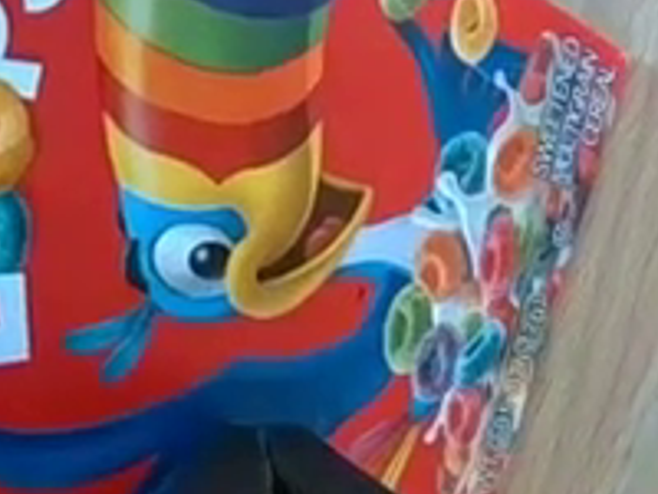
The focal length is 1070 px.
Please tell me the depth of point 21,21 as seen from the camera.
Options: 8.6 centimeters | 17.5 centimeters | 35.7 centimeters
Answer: 8.6 centimeters
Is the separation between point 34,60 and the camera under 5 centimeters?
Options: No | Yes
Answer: No
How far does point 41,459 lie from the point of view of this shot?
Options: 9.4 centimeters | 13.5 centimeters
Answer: 9.4 centimeters
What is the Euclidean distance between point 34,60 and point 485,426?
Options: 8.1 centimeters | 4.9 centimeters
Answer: 8.1 centimeters
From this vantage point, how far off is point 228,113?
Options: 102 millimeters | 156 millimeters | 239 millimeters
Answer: 102 millimeters
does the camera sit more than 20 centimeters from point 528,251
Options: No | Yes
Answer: No
